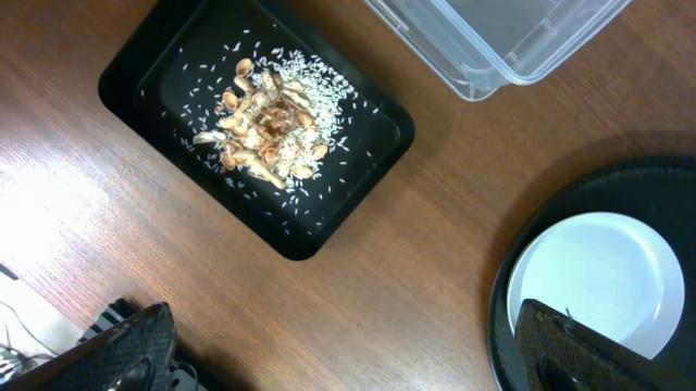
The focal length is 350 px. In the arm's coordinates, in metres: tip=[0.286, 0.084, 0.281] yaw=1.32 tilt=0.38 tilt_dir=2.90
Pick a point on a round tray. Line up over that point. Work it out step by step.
Round tray: at (644, 189)
Where the gripper would land: (349, 208)
Offset right in the picture ≈ 0.318 m
Offset up in the picture ≈ 0.025 m
Picture right, in the arm's axes = (cos(yaw), sin(yaw)) = (cos(1.32), sin(1.32)) = (0.248, 0.969)
Picture up, in the arm's axes = (-sin(yaw), cos(yaw)) = (-0.969, 0.248)
Move = offset right × picture right + offset up × picture up = 0.318 × (0.248, 0.969) + 0.025 × (-0.969, 0.248) = (0.055, 0.314) m
Target = tip + move = (0.286, 0.084) + (0.055, 0.314) = (0.341, 0.398) m
Distance to move = √(0.055² + 0.314²) = 0.319 m
Lined up already (within 0.02 m)? 0.319 ≥ 0.02, so no
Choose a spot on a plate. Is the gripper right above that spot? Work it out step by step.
Plate: at (598, 267)
Where the gripper would land: (349, 208)
Offset right in the picture ≈ 0.275 m
Offset up in the picture ≈ -0.062 m
Picture right, in the arm's axes = (cos(yaw), sin(yaw)) = (cos(1.32), sin(1.32)) = (0.248, 0.969)
Picture up, in the arm's axes = (-sin(yaw), cos(yaw)) = (-0.969, 0.248)
Move = offset right × picture right + offset up × picture up = 0.275 × (0.248, 0.969) + (-0.062) × (-0.969, 0.248) = (0.128, 0.251) m
Target = tip + move = (0.286, 0.084) + (0.128, 0.251) = (0.414, 0.335) m
Distance to move = √(0.128² + 0.251²) = 0.282 m
Lined up (within 0.02 m)? 0.282 ≥ 0.02, so no
